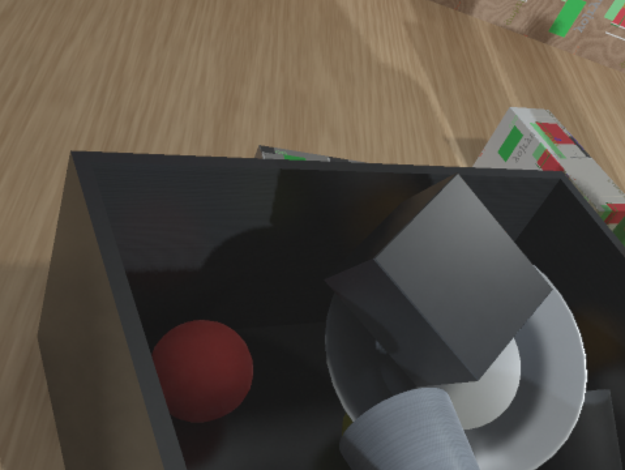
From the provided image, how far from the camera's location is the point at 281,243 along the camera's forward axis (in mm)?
568

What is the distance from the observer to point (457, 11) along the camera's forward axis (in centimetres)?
131.4

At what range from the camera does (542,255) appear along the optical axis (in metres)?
0.66

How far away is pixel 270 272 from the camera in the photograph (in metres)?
0.59

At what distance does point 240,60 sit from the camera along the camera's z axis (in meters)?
0.94

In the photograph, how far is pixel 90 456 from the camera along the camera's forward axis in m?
0.43

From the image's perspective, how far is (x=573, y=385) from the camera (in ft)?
1.64

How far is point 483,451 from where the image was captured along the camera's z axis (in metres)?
0.48

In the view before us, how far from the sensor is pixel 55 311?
0.50m
